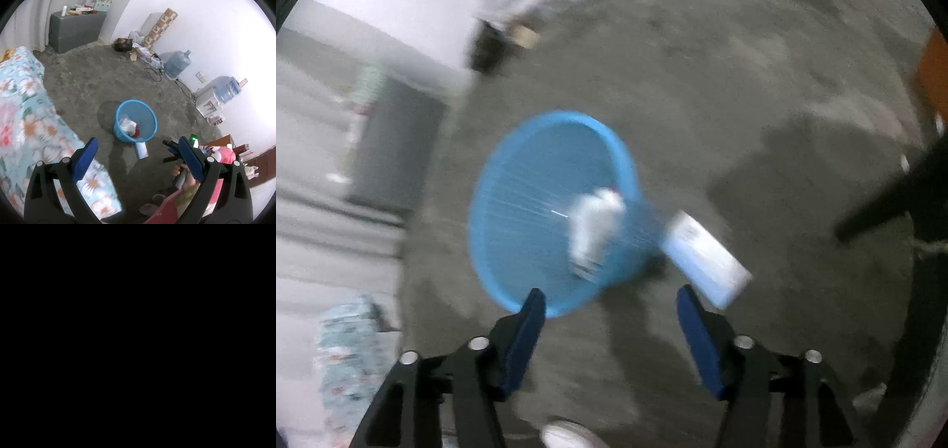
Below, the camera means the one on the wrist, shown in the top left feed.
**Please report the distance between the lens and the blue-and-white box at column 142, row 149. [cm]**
70.3 centimeters from the camera.

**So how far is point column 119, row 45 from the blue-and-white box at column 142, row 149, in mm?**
The distance is about 1143 millimeters.

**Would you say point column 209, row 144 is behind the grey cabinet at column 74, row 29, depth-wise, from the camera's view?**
yes

